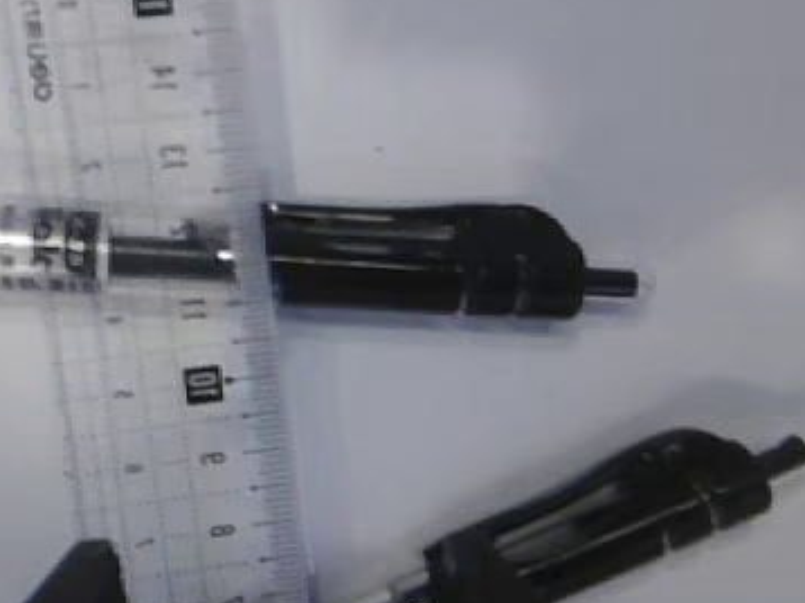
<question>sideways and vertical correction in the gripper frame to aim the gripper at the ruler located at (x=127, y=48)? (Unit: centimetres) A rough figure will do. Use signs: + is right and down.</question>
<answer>-2, -5</answer>
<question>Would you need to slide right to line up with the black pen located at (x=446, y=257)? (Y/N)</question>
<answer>Y</answer>
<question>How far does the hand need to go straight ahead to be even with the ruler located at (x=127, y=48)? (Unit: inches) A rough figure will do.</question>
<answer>2</answer>
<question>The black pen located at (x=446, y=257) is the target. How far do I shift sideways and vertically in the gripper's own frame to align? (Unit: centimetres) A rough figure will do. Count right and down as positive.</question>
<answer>2, -2</answer>
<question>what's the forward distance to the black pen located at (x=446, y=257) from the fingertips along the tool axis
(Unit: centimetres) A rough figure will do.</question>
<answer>4</answer>
